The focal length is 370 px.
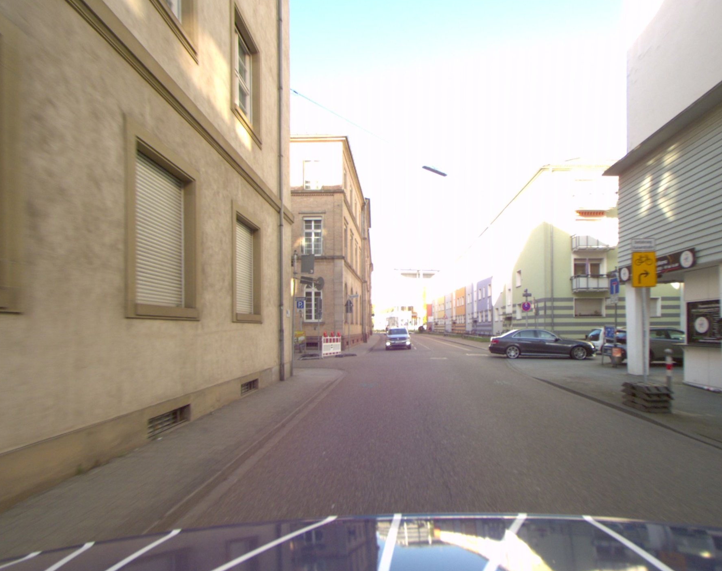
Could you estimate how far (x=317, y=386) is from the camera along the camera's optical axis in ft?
33.1

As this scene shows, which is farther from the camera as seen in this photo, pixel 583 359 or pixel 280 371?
pixel 583 359

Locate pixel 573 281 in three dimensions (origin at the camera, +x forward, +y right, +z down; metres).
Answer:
(23.84, 14.48, -0.27)

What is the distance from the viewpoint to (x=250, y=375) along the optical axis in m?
8.32

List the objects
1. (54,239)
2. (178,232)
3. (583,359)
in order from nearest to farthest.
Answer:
(54,239)
(178,232)
(583,359)

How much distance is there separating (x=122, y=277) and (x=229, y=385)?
3269 millimetres

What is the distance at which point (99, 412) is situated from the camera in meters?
4.21

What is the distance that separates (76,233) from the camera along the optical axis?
416 cm

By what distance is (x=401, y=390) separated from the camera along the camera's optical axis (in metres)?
9.24

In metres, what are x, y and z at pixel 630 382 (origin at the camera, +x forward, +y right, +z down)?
(9.61, 7.77, 2.77)

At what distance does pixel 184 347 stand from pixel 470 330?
41.1 metres

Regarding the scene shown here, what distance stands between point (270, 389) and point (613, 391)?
8.42m

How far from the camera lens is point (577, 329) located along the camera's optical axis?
2360 centimetres

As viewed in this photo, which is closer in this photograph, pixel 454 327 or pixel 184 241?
pixel 184 241

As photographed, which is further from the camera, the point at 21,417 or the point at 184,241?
the point at 184,241

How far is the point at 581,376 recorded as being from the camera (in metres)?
10.9

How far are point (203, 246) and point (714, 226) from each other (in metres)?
10.4

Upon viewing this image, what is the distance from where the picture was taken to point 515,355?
16.4m

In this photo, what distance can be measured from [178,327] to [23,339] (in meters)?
2.23

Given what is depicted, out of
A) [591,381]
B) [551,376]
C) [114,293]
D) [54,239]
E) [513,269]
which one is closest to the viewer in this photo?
[54,239]

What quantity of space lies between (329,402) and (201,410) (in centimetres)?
277

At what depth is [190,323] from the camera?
238 inches

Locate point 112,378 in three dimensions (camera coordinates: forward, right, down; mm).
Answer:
(4434, -2803, 1090)
